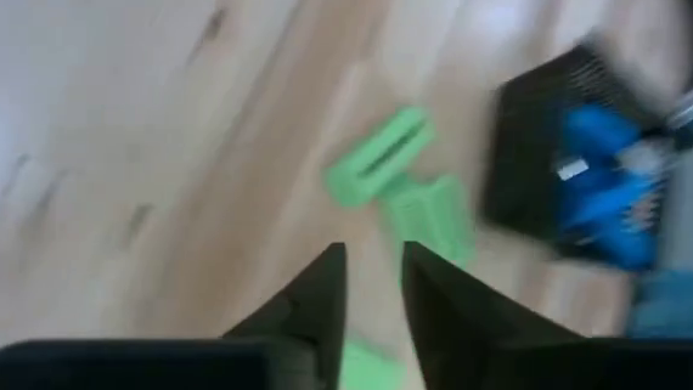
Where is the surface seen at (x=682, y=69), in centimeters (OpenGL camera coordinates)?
(35.5, 13.2, -41.5)

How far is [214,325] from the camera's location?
15.2 centimetres

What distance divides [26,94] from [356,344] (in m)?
0.16

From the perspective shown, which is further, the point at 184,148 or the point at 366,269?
the point at 366,269

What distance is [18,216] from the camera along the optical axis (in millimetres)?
116

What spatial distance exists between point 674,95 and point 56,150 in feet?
1.72

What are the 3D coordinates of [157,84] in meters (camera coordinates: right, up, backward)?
(-0.066, 0.038, -0.134)

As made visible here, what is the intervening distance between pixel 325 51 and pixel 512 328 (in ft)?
0.47

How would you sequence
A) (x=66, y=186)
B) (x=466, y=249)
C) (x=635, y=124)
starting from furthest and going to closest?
1. (x=635, y=124)
2. (x=466, y=249)
3. (x=66, y=186)

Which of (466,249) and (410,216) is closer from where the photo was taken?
(410,216)

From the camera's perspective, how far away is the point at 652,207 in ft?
0.89

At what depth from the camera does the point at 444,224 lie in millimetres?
207

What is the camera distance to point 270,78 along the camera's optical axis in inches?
6.21

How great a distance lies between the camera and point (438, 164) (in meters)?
0.22

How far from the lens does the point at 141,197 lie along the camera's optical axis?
0.13 meters

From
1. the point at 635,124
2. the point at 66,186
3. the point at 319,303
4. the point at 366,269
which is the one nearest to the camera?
the point at 319,303

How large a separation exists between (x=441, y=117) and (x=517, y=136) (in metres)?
0.04

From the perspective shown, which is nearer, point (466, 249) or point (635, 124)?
point (466, 249)

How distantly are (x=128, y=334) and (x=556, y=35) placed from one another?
308 mm

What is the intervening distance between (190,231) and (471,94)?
0.17 metres

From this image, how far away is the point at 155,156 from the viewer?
0.446 ft

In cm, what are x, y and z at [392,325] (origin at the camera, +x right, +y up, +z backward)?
(2.4, -6.7, -20.5)

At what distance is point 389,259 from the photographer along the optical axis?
0.658 ft
